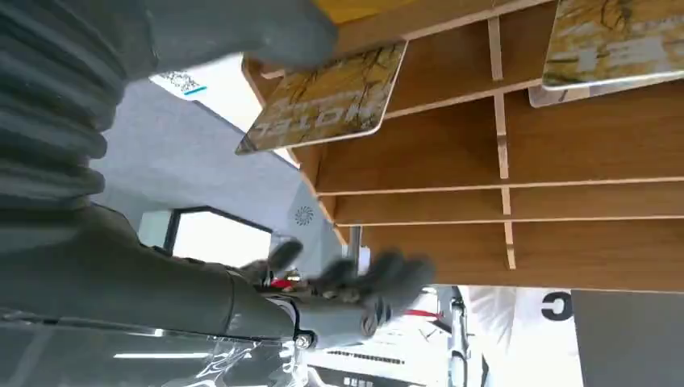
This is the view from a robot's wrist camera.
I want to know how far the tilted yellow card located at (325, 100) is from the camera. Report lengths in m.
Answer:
Approx. 0.124 metres
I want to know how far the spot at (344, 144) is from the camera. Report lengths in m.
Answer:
Approx. 0.222 metres
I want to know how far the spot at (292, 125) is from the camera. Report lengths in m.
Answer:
Approx. 0.122 metres
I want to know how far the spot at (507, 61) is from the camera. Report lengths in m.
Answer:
Approx. 0.130 metres
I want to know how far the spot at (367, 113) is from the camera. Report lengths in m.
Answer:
Approx. 0.107 metres
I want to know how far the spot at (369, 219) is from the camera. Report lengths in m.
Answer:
Approx. 0.226 metres
